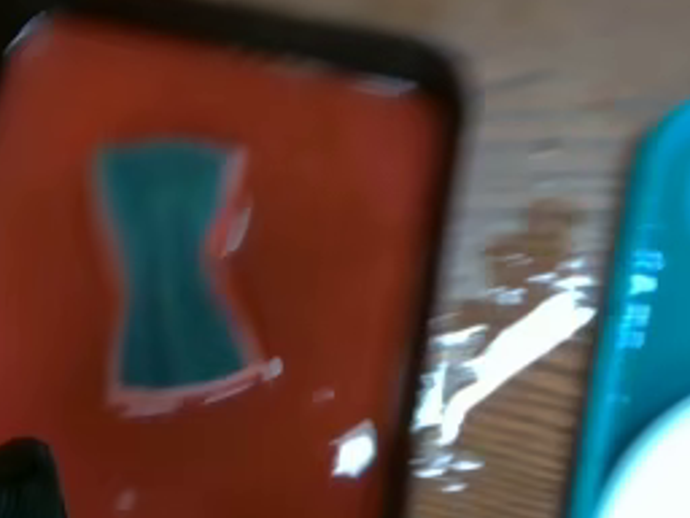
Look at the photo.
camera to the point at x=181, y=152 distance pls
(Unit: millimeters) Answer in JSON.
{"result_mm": 325}
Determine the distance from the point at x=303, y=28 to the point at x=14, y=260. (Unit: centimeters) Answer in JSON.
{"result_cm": 14}
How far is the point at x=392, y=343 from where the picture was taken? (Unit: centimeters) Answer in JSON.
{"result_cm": 34}
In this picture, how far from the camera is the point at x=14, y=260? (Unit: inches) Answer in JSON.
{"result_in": 14}
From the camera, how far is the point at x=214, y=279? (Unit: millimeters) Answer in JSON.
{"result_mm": 339}
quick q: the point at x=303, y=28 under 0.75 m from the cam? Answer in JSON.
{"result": true}
